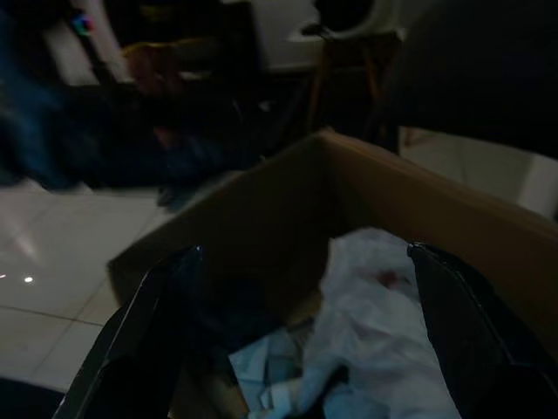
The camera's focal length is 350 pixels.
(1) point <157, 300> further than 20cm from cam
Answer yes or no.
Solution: No.
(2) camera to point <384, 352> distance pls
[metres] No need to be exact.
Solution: Approximately 0.29m.
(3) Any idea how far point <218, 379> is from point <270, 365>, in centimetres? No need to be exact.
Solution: Estimated: 6cm.
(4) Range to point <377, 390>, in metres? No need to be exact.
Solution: Close to 0.29m.
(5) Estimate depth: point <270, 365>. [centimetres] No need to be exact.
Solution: Roughly 40cm.
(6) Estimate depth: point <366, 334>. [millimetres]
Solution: Maybe 299mm.
